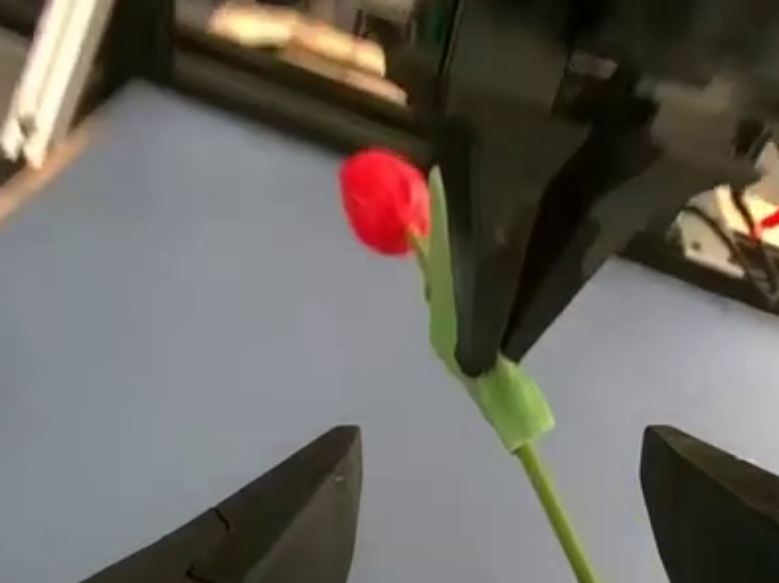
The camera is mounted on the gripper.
Say how the jaws should travel, in their own frame, to arrive at the red tulip at (384, 184). Reply in plain English. Roughly 3 cm to the left, 4 cm up and 8 cm forward.
